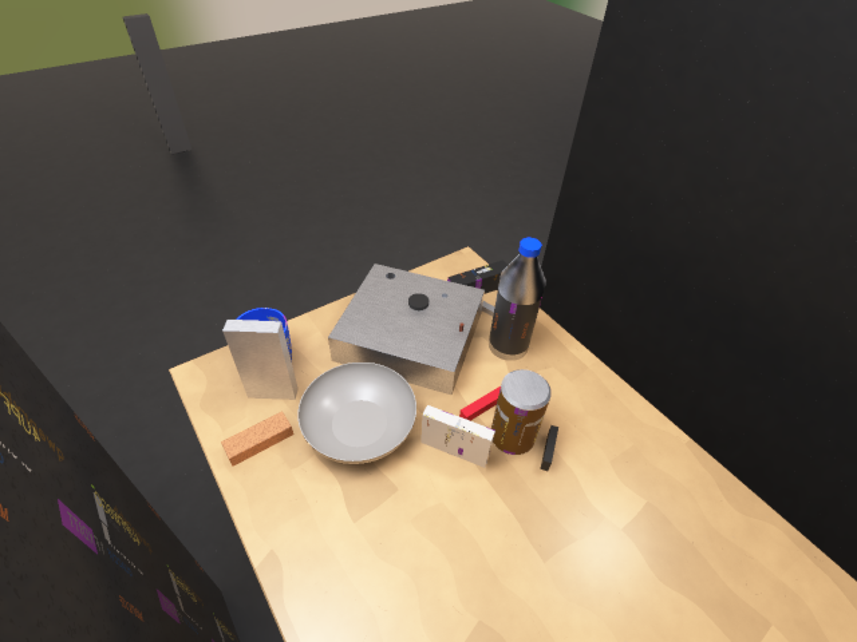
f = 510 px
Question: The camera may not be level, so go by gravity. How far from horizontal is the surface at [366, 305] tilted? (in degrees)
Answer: 0 degrees.

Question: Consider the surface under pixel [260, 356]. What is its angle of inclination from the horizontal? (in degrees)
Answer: 90 degrees.

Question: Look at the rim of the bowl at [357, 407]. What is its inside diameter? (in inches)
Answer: 6.5 in.

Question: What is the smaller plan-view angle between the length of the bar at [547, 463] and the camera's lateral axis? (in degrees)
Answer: 71 degrees.

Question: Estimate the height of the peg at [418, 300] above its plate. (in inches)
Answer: 0.3 in.

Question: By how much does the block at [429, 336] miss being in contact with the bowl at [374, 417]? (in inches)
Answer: 0.5 in.

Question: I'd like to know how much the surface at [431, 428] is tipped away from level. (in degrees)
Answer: 90 degrees.

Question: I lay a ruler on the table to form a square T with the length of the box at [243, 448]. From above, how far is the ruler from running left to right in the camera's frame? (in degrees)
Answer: 53 degrees.

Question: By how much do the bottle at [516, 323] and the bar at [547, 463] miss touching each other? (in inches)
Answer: 5.7 in.

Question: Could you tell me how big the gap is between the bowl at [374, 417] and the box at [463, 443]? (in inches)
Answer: 0.5 in.

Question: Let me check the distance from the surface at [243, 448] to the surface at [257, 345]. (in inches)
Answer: 5.7 in.

